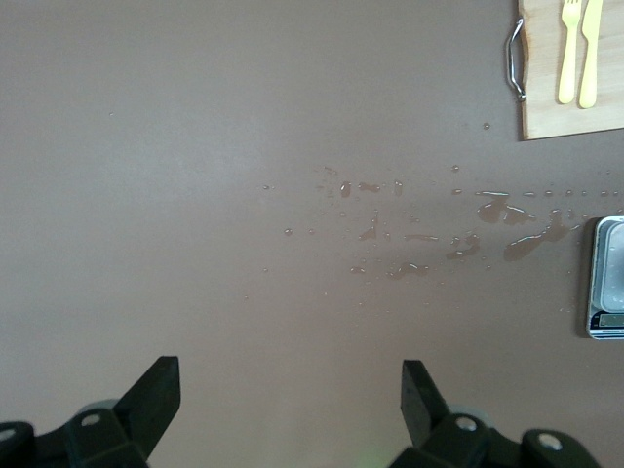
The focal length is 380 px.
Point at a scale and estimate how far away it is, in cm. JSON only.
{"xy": [605, 297], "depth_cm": 58.4}
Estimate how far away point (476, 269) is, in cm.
61.8
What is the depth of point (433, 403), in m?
0.116
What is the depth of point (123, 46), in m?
0.567
